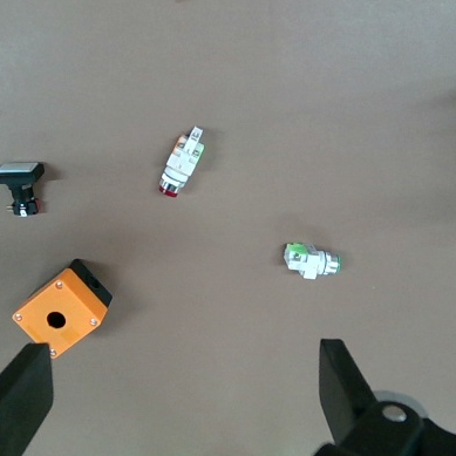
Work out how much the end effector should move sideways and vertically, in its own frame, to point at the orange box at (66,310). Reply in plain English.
Aligning the claw with the orange box at (66,310) in the end effector's frame takes 16.0 cm to the left and 11.4 cm down.
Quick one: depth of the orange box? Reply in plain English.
The orange box is at a depth of 50.9 cm.
